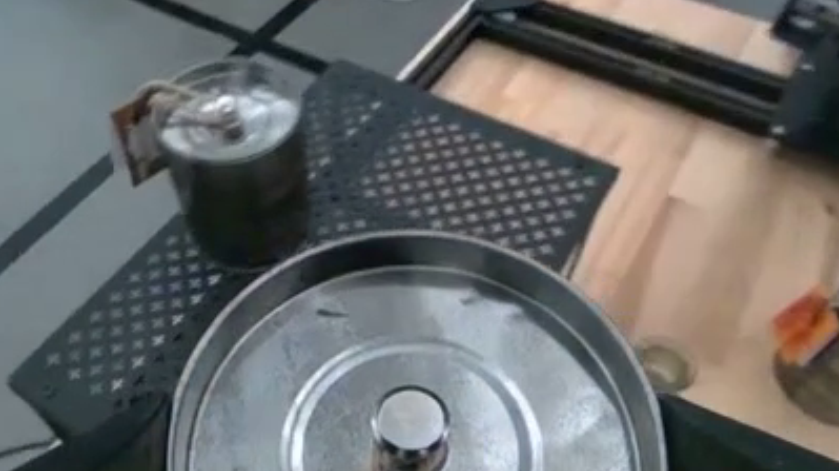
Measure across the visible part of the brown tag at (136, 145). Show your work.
Actual span ≈ 4.4 cm
Endpoints: (131, 101), (141, 180)
Span in pixels = sqrt((141 - 131)^2 + (180 - 101)^2) = 80 px
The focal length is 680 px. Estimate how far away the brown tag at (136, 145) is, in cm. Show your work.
Distance = focal length * actual span / span in pixels = 680 * 4.4 / 80 = 37.4 cm
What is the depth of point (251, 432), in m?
0.110
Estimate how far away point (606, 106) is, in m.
0.673
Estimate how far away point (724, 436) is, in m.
0.088
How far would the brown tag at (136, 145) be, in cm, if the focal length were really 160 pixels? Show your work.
Distance = focal length * actual span / span in pixels = 160 * 4.4 / 80 = 8.8 cm
